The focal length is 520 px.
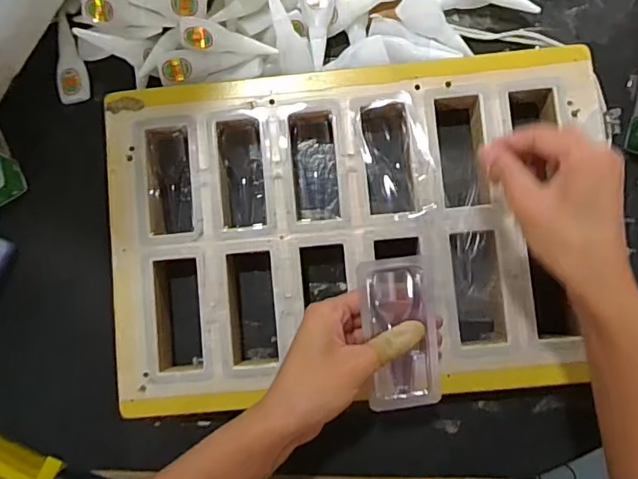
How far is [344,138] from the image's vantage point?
441mm

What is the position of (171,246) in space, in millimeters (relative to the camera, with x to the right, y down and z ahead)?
(-125, 6, 444)

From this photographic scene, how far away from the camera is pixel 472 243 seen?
18.03 inches

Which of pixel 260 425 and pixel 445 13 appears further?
pixel 445 13

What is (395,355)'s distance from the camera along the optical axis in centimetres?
35.3

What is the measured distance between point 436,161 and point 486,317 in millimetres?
144

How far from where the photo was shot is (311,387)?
33.9 centimetres

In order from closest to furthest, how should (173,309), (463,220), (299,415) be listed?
(299,415), (463,220), (173,309)

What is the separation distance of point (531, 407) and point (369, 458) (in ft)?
0.49

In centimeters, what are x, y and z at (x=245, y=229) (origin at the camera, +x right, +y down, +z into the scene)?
(-6.1, -0.8, 43.6)

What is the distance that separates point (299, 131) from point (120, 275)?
195 mm

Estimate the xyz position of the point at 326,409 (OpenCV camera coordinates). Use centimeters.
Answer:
(0.5, 11.1, 34.2)

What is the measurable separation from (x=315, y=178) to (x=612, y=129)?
10.19 inches

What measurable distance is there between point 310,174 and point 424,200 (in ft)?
0.33

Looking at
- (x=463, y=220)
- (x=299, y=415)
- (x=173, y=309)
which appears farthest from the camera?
(x=173, y=309)

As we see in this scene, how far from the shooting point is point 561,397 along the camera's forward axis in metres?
0.44

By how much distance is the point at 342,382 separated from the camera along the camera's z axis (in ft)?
1.14

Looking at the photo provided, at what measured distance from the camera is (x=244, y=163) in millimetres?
446

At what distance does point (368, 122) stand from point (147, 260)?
0.22 m

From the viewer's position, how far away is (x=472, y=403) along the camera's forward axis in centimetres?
45.6

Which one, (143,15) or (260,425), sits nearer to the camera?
(260,425)

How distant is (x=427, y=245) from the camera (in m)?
0.43

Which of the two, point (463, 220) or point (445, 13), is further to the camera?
point (445, 13)
